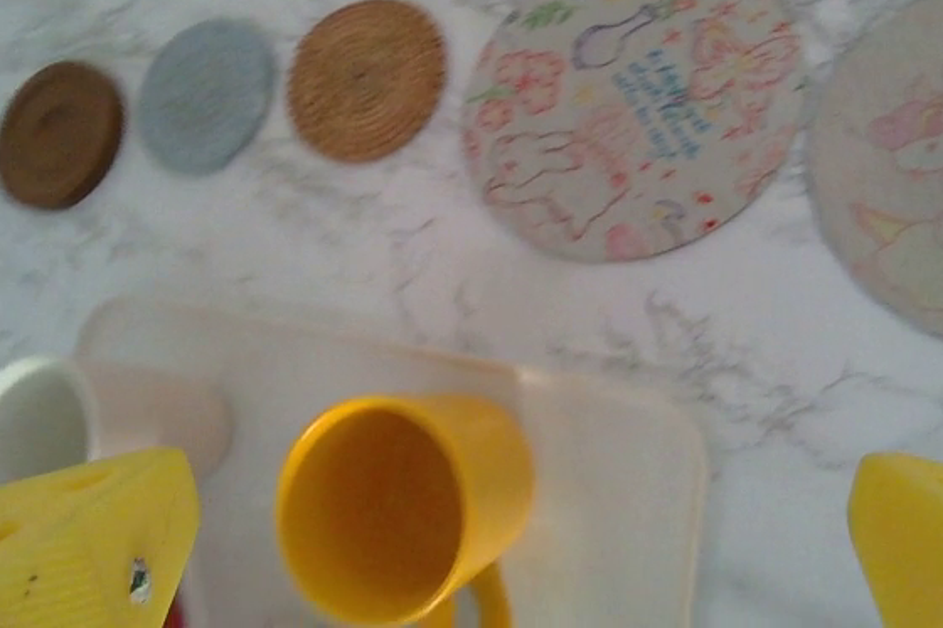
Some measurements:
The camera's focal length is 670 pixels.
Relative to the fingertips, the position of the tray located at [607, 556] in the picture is lower.
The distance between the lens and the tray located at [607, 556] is 30.5 centimetres.
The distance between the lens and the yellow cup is 32.7 centimetres.
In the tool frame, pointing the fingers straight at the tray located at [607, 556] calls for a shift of 3.9 centimetres right and 19.3 centimetres down.
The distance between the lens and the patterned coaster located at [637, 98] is 35.3 centimetres.
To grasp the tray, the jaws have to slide right.
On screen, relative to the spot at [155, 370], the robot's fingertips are lower.
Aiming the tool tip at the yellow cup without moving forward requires 5.8 centimetres left and 18.6 centimetres down.
